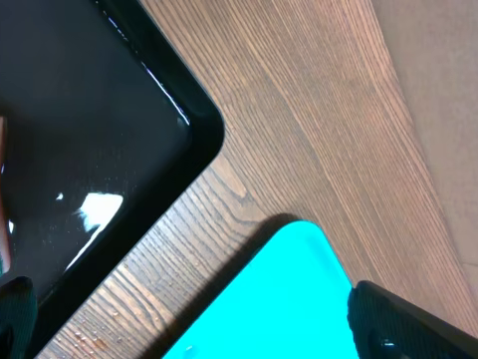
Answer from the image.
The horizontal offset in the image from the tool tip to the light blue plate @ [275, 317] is 86 millimetres right.
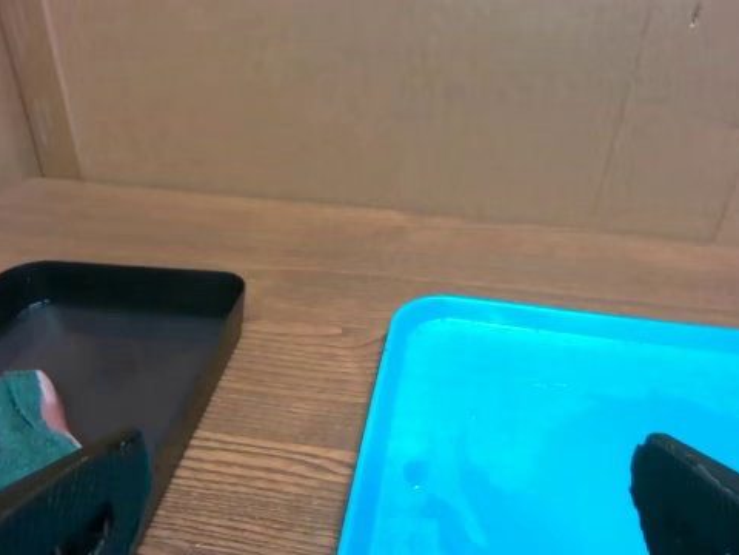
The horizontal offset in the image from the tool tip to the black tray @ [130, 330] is 201 millimetres left.
